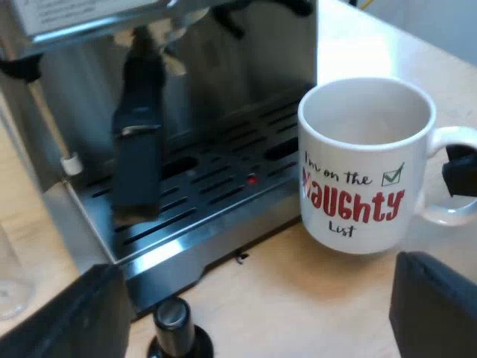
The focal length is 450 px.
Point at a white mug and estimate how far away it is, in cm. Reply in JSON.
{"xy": [365, 164], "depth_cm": 25.6}
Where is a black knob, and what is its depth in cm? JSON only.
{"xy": [173, 322], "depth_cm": 28.9}
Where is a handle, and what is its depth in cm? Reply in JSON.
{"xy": [440, 215], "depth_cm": 31.6}
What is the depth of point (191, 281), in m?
0.376
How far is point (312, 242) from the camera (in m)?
0.426
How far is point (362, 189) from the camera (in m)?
0.272
